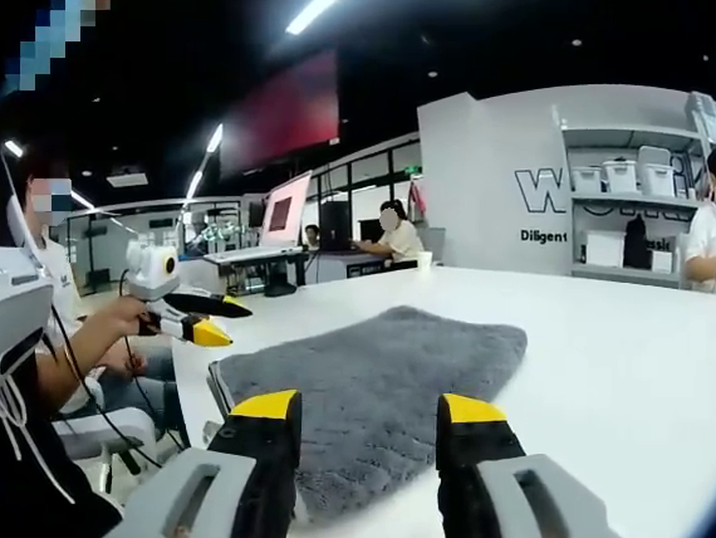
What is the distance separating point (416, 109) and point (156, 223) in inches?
215.04

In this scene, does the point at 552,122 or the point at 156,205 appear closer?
the point at 552,122

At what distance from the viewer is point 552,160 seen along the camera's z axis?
200.1 centimetres

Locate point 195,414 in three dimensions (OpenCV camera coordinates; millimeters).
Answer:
(-162, 142, 197)

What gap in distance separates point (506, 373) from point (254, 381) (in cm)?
25.7

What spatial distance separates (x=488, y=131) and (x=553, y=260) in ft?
5.137

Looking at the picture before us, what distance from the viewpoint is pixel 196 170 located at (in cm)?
425.5

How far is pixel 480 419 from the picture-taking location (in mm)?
72

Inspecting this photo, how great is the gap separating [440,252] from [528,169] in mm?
1345

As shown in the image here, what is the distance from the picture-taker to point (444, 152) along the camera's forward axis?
2756 mm

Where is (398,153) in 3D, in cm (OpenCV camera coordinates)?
(65.3, -185.9, 397.4)

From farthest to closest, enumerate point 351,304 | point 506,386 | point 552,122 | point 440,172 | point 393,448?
1. point 440,172
2. point 552,122
3. point 351,304
4. point 506,386
5. point 393,448

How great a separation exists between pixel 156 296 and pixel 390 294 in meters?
0.558

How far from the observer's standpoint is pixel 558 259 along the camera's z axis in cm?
210.5

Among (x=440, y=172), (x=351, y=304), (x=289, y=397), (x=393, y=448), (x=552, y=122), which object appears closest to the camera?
(x=289, y=397)

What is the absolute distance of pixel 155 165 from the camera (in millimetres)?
3576

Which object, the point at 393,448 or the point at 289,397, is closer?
the point at 289,397

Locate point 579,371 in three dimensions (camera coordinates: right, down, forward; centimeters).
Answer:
(26.4, 12.0, 21.6)

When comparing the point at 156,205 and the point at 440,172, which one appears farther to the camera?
the point at 156,205

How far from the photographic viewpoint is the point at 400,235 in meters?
2.504

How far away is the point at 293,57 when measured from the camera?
0.702m

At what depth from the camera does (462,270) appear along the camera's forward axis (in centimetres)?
109.4

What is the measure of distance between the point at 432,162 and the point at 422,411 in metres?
3.135
